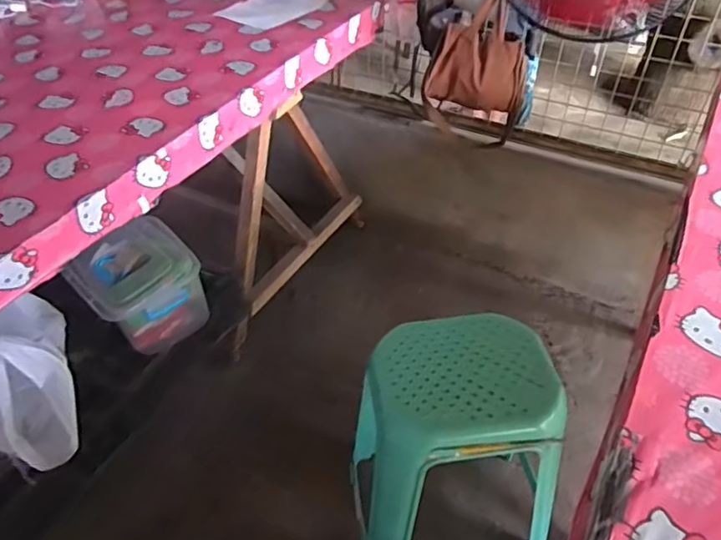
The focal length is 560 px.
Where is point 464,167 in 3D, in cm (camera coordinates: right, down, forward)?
(35.5, -34.9, 193.0)

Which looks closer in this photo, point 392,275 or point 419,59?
point 419,59

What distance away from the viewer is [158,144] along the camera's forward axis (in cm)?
112.7

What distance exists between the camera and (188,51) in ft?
4.776

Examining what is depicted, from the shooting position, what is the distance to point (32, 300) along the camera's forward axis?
1451 mm

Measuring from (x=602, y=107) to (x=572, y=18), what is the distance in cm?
27.5

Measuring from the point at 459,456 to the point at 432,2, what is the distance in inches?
49.12

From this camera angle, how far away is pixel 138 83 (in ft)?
4.391

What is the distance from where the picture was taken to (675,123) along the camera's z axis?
1.626 meters

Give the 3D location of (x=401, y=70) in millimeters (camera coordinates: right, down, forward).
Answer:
(133, -648, 1848)

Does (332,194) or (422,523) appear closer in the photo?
(422,523)

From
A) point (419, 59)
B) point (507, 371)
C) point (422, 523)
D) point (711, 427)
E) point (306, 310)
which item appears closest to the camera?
point (711, 427)

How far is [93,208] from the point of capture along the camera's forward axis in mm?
1008

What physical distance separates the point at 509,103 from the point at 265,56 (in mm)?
705

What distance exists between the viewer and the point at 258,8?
1686mm

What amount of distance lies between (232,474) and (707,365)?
1.359m

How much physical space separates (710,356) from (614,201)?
1234 millimetres

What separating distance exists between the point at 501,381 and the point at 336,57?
1.024 metres

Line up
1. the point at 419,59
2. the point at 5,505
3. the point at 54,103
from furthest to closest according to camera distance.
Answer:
the point at 419,59 > the point at 54,103 > the point at 5,505

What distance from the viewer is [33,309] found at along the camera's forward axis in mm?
1441

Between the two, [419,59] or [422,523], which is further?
[419,59]

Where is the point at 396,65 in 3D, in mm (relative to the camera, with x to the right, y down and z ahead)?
(115, -659, 1833)

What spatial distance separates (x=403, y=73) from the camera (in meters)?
1.851
